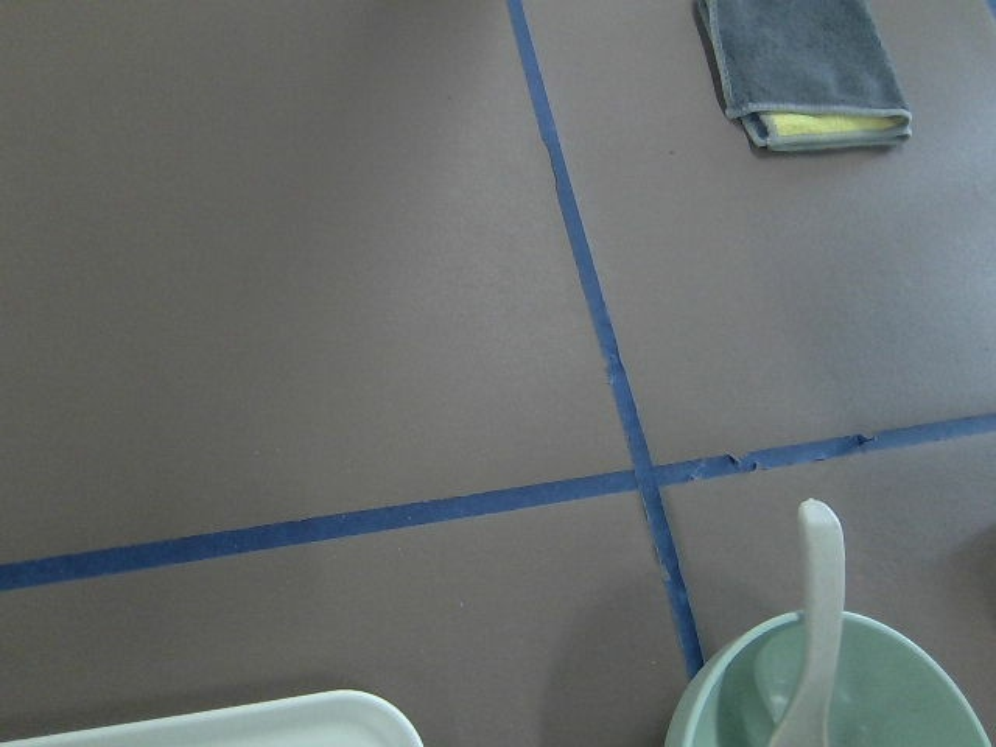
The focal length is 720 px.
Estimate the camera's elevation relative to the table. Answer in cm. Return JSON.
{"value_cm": 31.2}
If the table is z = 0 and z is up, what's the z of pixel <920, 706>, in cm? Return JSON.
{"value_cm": 4.3}
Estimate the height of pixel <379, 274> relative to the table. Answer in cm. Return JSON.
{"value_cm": 0.0}
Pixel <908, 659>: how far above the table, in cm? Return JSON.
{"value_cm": 5.2}
